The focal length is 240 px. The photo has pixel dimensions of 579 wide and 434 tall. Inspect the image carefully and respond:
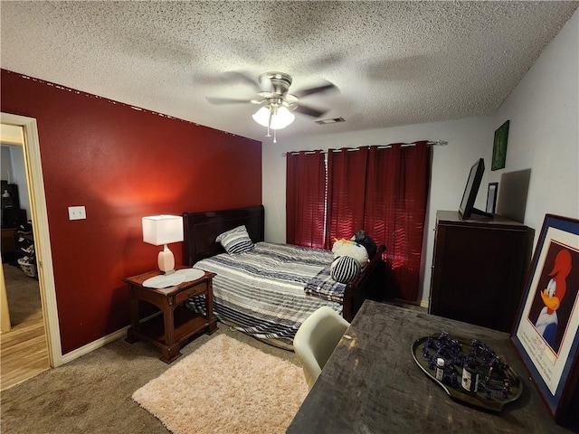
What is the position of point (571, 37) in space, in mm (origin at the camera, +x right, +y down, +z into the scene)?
(1319, -841, 1140)

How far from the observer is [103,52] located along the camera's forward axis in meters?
1.52

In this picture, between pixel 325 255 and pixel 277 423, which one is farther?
pixel 325 255

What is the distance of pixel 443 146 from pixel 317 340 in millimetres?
2904

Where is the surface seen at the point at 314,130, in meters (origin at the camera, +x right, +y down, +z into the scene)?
(0.35, -1.22, 3.45)

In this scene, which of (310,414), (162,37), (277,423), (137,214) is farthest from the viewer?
(137,214)

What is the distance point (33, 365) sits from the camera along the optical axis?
2.11m

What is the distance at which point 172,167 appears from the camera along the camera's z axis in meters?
2.93

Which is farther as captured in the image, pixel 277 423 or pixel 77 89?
pixel 77 89

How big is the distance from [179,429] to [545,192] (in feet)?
8.38

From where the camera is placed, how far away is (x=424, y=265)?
127 inches

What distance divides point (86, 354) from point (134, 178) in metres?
1.72

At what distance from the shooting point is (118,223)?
8.07 feet

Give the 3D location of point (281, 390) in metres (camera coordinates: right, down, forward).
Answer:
(-0.06, 1.33, 1.87)

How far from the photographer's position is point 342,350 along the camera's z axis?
42.1 inches

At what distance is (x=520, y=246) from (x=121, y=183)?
3244 mm

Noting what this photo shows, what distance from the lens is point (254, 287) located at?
260 centimetres

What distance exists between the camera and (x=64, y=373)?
202 centimetres

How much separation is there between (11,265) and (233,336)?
509 cm

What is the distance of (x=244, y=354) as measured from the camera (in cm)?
225

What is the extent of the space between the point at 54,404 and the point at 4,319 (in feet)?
5.40

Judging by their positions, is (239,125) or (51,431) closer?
(51,431)

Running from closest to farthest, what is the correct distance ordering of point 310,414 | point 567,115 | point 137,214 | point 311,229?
point 310,414, point 567,115, point 137,214, point 311,229
